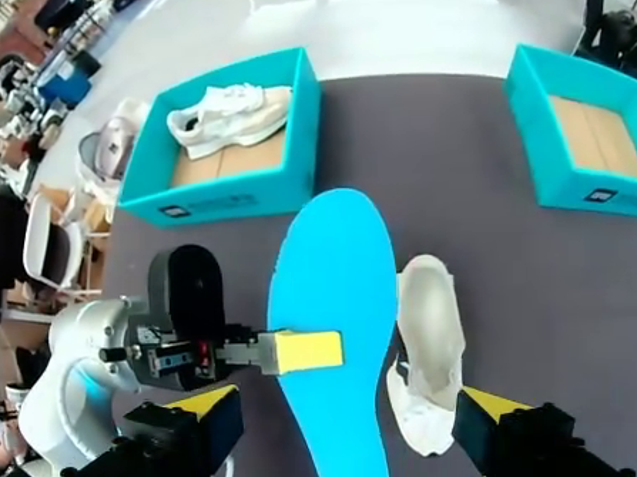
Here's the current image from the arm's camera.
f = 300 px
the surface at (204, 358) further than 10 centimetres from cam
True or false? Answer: True
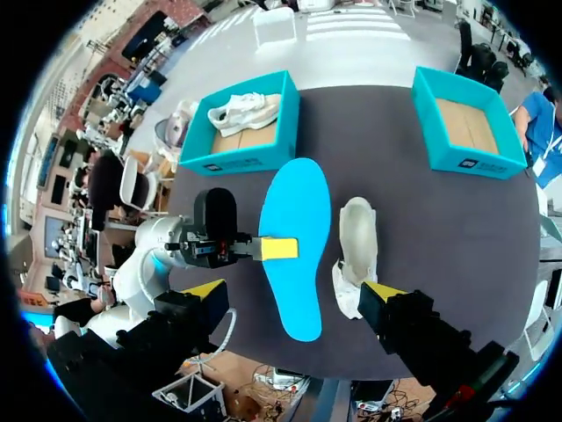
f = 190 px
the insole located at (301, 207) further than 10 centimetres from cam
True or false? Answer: True
